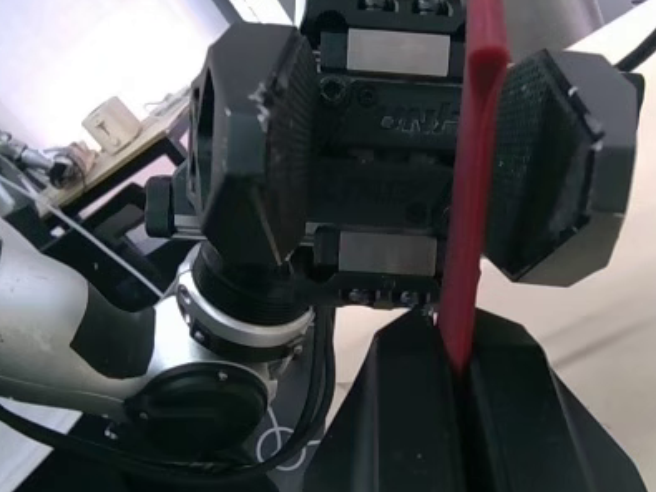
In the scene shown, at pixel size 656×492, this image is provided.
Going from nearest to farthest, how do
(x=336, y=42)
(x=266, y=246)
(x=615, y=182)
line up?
(x=615, y=182) → (x=266, y=246) → (x=336, y=42)

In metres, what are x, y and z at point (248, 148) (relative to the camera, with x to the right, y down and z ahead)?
(-0.008, -0.010, 0.070)

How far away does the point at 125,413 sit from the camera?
310 mm

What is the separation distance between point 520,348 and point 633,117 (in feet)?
0.093

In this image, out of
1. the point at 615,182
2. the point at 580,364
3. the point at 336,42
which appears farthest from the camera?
the point at 580,364

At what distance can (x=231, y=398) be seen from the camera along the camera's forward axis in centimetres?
30.3

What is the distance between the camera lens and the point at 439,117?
13.4cm

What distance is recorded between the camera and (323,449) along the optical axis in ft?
0.225

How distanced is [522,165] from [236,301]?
0.211 metres

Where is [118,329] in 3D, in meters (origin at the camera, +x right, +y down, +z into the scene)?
(-0.096, 0.039, 0.310)

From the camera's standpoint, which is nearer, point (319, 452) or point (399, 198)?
point (319, 452)

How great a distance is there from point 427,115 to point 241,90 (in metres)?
0.068

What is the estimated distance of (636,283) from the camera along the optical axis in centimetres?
32.0

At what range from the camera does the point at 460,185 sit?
0.073m

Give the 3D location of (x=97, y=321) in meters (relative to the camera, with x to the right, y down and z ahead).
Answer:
(-0.103, 0.034, 0.304)

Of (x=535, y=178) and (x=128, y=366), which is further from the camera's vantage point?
(x=128, y=366)

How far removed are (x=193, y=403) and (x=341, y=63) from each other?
21.1 cm

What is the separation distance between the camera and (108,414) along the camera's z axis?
312mm

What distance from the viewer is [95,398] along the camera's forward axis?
30.2 centimetres

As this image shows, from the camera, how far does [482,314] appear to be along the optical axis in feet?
0.266

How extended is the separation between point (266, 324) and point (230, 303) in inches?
0.75
